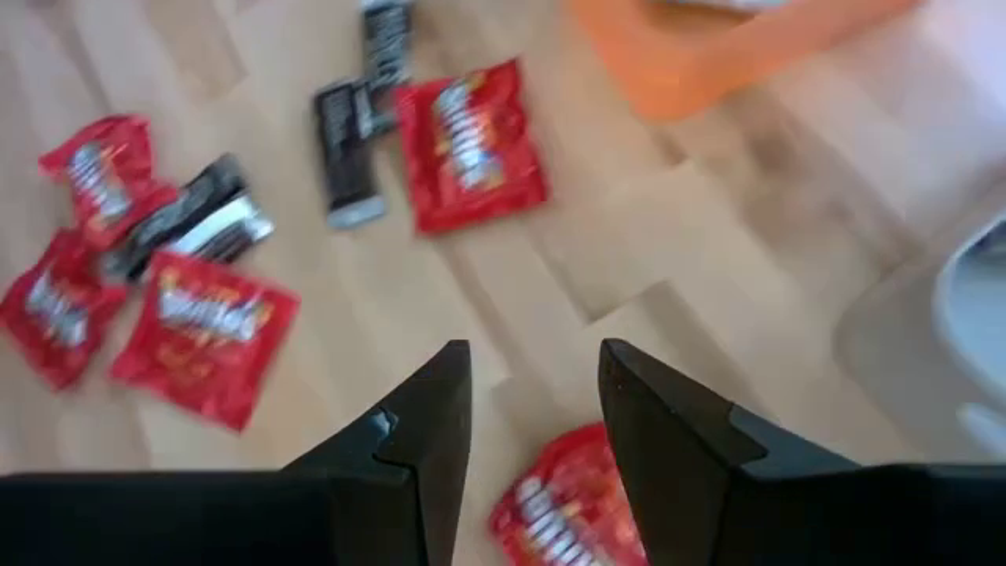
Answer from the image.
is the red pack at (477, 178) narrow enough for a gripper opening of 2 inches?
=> no
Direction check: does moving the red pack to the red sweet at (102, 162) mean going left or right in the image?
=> left
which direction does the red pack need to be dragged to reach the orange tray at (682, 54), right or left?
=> right
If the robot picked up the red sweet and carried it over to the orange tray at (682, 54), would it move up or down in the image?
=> up
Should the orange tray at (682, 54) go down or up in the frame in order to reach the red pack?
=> down
